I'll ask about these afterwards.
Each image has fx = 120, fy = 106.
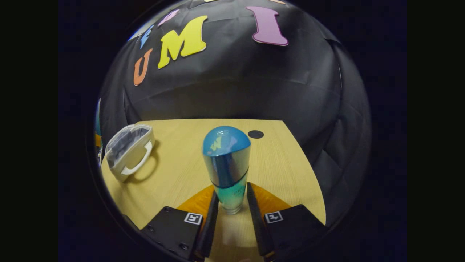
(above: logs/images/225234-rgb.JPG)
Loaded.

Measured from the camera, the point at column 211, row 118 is 25.8 inches away.
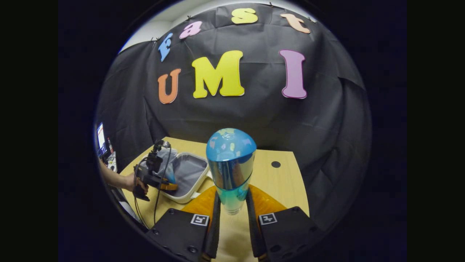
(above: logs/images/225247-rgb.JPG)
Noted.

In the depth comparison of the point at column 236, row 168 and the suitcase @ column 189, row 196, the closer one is the point at column 236, row 168.
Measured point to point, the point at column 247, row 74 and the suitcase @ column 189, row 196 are 29.9 inches apart.
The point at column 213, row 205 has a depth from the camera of 3.7 inches.
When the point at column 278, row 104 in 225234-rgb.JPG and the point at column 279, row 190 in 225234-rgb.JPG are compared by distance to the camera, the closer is the point at column 279, row 190 in 225234-rgb.JPG.
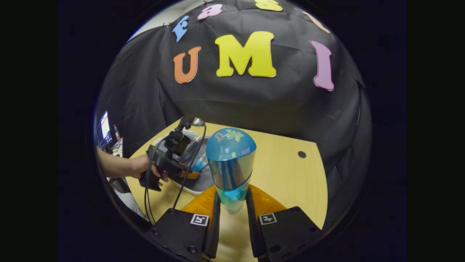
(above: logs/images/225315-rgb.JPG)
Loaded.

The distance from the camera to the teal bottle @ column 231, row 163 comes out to 2.9 inches.
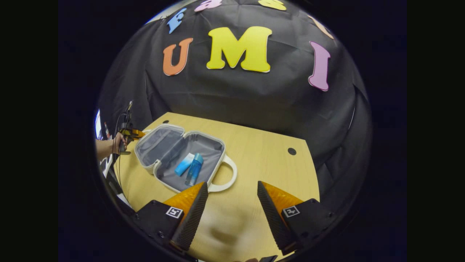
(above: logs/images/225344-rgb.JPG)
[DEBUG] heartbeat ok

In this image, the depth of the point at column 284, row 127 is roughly 27.9 inches.
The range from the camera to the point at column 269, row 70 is 19.8 inches.
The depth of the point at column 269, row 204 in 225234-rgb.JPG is 3.7 inches.
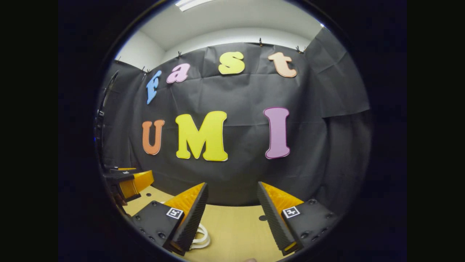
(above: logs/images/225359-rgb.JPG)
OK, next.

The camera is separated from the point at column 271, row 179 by 26.4 inches.
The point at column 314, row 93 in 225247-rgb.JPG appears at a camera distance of 20.9 inches.
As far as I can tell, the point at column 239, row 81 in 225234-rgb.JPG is 20.1 inches from the camera.
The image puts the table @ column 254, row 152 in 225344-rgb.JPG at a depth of 22.3 inches.
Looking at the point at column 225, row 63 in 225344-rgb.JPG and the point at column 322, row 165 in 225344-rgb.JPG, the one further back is the point at column 322, row 165 in 225344-rgb.JPG.
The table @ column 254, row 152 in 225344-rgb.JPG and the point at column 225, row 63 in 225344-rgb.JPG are 22.1 inches apart.
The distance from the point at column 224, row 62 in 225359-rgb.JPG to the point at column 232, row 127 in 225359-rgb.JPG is 22.3 inches.
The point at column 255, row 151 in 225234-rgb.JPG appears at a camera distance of 14.1 inches.
